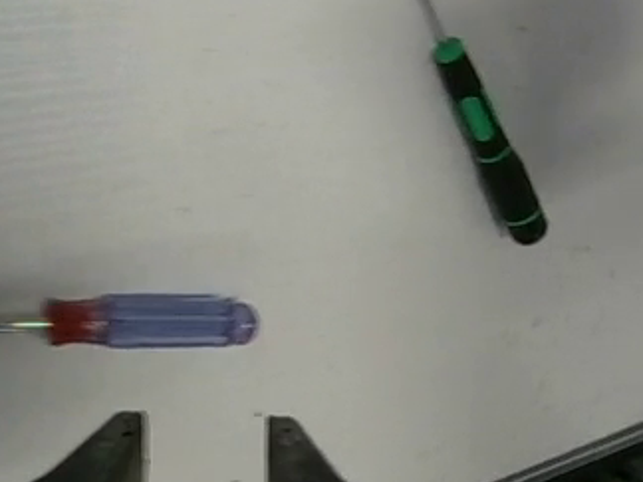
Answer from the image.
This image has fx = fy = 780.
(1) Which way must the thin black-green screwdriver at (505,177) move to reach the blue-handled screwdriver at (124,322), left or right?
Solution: left
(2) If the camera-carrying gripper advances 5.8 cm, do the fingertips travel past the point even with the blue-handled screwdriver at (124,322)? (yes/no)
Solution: No
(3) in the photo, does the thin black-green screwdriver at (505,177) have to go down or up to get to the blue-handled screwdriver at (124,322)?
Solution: down
